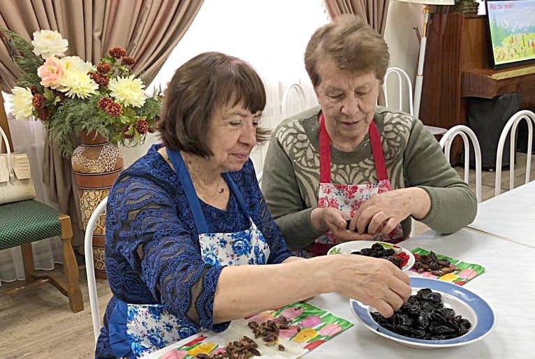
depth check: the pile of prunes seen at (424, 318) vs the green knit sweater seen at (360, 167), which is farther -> green knit sweater
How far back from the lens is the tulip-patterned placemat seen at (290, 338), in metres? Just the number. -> 1.58
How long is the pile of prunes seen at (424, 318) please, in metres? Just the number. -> 0.17
